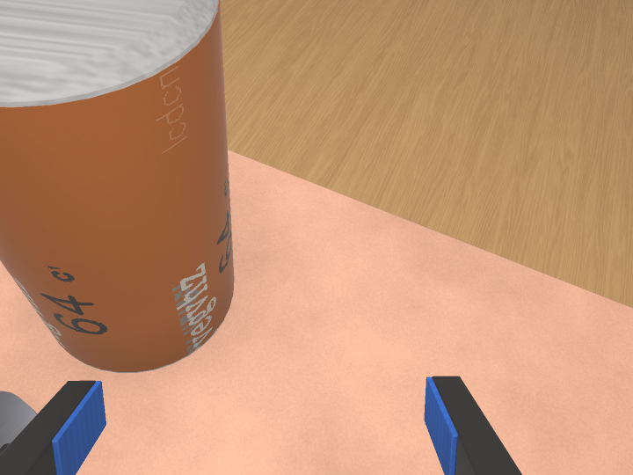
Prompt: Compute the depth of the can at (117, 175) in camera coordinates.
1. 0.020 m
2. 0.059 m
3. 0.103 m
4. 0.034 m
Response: 3

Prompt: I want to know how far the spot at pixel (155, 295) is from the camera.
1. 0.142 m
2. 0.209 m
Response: 1

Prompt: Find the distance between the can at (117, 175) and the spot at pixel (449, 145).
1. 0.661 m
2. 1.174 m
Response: 2

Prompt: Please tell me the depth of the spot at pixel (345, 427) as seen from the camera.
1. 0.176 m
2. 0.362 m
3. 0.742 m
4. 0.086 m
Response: 1

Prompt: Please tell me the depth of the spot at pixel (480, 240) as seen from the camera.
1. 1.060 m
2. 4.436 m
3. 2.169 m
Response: 1

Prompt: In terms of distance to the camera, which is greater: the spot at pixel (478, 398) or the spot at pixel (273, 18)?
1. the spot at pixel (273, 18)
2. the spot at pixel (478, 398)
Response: 1

